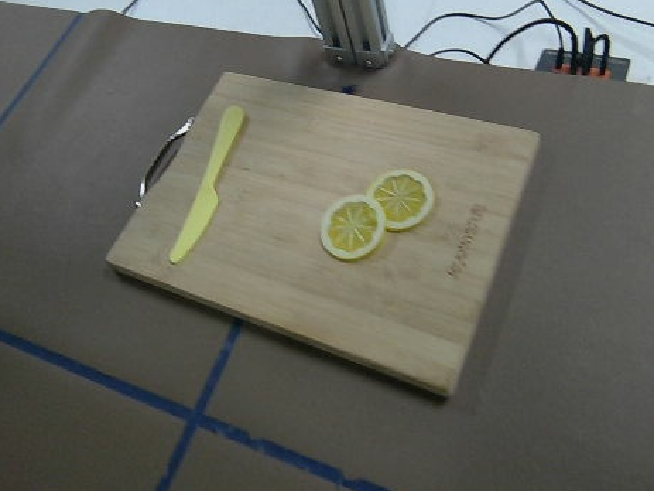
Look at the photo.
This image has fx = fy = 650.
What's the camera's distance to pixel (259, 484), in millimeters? ~484 millimeters.
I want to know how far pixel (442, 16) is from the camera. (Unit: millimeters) ~821 millimeters.
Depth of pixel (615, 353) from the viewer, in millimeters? ~472 millimeters.
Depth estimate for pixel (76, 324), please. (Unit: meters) ~0.589 meters.
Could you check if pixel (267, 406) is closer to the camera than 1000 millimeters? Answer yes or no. Yes.
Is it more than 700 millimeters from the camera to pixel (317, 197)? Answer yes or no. No.
